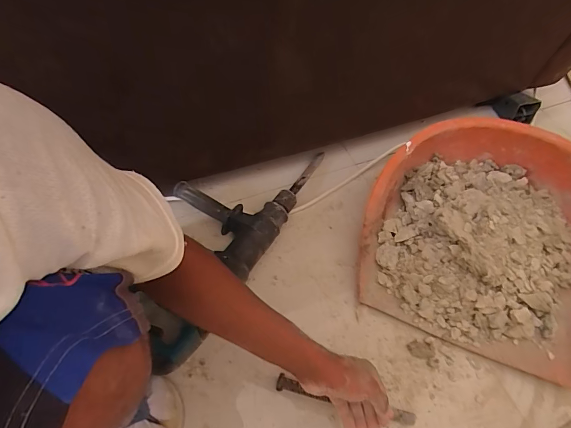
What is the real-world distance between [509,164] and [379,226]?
12.28 inches

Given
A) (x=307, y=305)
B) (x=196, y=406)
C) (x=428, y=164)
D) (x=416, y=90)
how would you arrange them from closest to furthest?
(x=196, y=406) → (x=307, y=305) → (x=428, y=164) → (x=416, y=90)

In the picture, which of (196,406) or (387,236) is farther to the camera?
(387,236)

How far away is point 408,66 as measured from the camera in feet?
2.369

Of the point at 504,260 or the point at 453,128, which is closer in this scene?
the point at 504,260

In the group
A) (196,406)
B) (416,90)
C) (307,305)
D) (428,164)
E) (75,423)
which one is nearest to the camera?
(75,423)

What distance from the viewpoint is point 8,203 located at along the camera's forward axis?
163 millimetres

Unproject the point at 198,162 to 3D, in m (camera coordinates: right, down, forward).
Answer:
(-0.164, -0.098, 0.677)

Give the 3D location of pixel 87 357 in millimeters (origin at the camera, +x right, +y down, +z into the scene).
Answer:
(-96, 70, 178)

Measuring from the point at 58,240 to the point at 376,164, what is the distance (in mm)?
726

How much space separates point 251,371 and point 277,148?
42.7cm

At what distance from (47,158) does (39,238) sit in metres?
0.042

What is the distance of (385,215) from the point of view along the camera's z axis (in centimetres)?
69.5

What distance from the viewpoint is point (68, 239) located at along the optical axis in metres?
0.194

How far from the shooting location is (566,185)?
2.144 ft

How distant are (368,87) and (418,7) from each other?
160 millimetres

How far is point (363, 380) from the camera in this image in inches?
16.80

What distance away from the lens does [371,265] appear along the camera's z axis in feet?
2.148

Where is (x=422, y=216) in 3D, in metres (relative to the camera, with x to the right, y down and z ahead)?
(0.268, 0.004, 0.669)

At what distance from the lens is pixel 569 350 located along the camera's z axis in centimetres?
56.3

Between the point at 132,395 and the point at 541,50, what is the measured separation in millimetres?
1016

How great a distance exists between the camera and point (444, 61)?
0.739m

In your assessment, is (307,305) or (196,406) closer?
(196,406)
